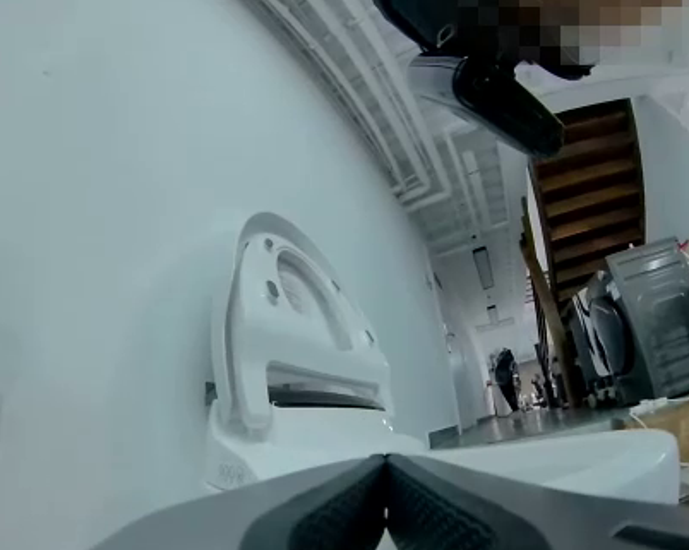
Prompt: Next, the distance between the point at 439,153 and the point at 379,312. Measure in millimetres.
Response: 1729 mm

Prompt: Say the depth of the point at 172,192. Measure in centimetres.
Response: 54.5 cm

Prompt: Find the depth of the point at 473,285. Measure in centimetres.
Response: 403.0 cm

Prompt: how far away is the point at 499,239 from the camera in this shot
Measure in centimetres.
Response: 314.0 cm

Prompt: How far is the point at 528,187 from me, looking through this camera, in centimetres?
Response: 244.1 cm

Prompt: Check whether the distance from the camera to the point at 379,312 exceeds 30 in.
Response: Yes

